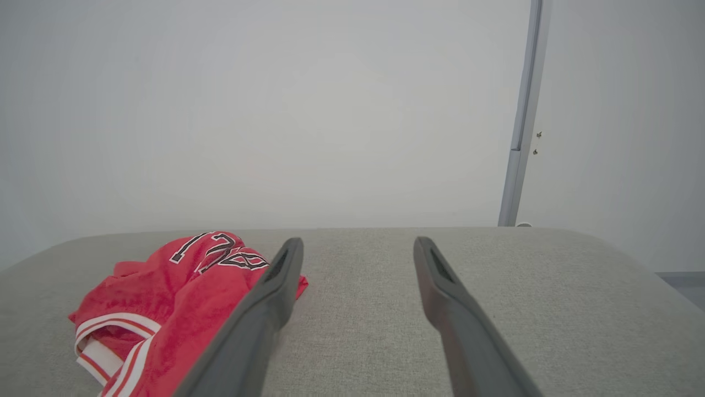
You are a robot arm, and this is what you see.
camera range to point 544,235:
441 mm
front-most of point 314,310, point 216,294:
point 216,294
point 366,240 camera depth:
439 mm
